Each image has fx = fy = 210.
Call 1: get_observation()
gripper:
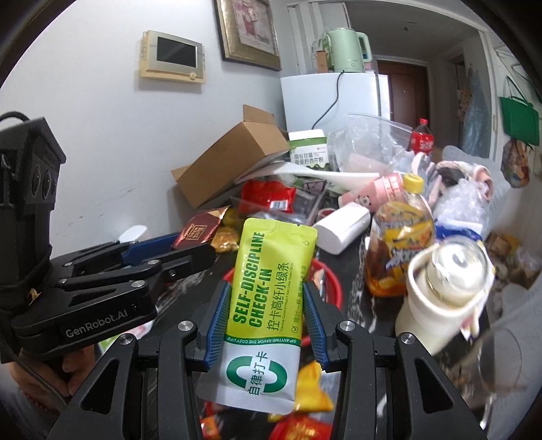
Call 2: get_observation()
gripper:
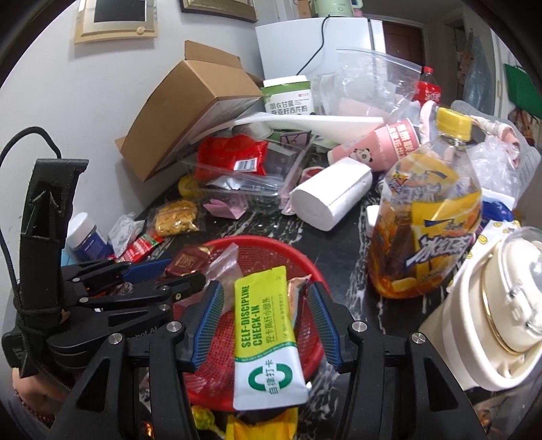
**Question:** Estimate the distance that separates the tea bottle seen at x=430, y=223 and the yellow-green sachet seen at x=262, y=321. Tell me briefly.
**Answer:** Around 149 mm, point to point.

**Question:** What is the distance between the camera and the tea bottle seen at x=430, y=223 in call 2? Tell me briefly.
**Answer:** Close to 117 mm.

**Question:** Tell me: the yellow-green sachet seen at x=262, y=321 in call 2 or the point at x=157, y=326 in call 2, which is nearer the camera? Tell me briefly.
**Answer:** The point at x=157, y=326 in call 2 is closer.

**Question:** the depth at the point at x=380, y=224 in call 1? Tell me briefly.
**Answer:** Looks like 262 mm.

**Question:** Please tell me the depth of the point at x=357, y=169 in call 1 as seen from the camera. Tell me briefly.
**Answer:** Around 534 mm.

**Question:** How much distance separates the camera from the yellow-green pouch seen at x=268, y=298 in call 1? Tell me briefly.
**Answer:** Roughly 115 mm from the viewpoint.

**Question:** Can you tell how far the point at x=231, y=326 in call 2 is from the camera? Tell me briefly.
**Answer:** Somewhere near 214 mm.

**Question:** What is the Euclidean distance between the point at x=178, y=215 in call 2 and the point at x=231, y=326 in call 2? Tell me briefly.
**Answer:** Around 224 mm, point to point.

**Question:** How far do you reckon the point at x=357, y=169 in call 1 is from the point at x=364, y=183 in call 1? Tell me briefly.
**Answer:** Looks like 94 mm.

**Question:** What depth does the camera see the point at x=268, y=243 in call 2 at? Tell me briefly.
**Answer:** I'd estimate 223 mm.

